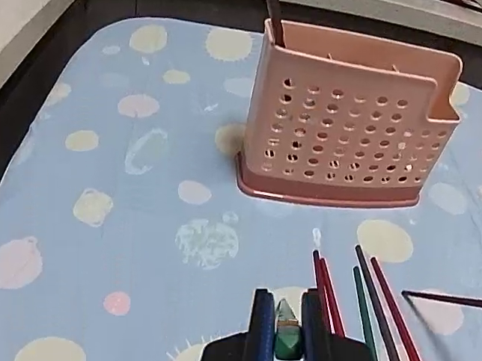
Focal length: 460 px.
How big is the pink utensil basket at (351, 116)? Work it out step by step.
Real span ≈ 16.0 cm
Opposite edges: (335, 205), (369, 36)
Apparent span = √((369 − 335)² + (205 − 36)²) = 172 px
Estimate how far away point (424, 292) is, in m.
0.375
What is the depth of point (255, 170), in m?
0.406
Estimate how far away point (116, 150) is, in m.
0.414
